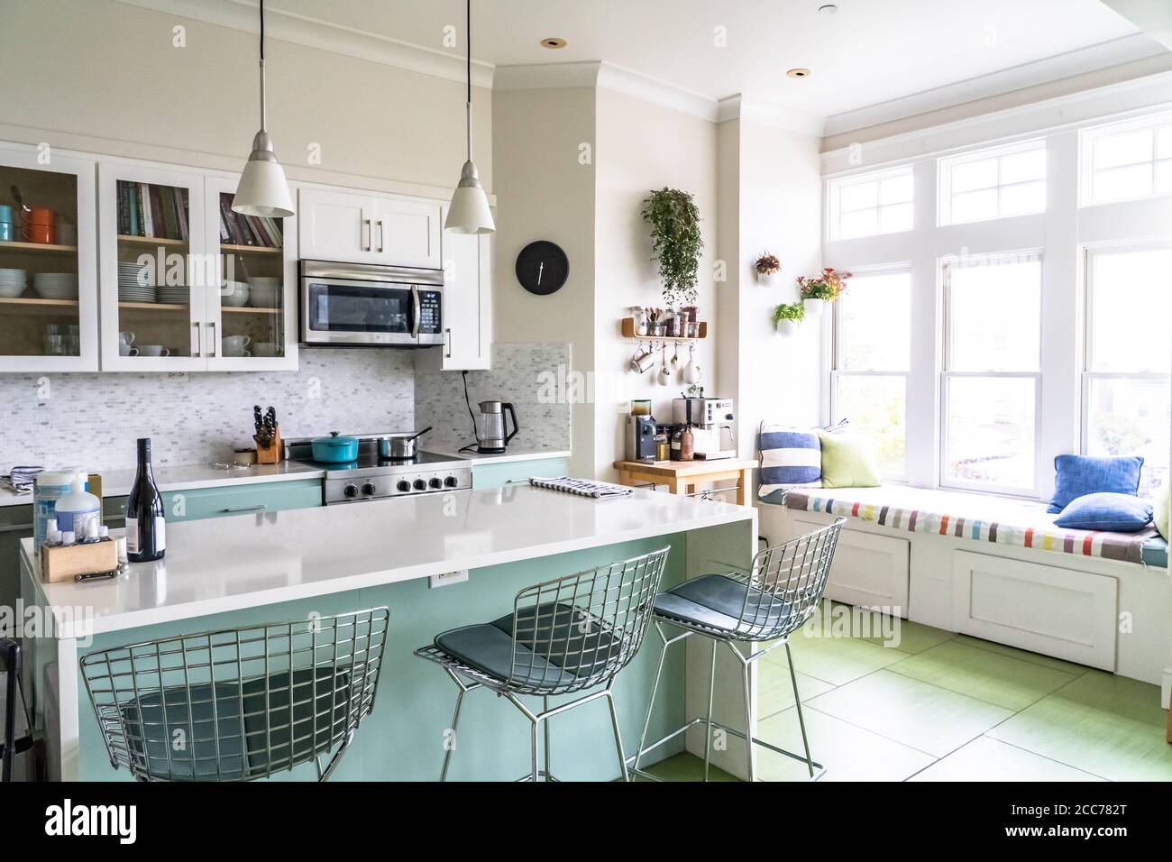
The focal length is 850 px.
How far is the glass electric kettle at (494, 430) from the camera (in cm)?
455.9
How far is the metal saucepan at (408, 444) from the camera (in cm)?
464.8
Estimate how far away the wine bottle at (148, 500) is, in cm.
206.8
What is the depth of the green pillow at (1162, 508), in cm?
379.1
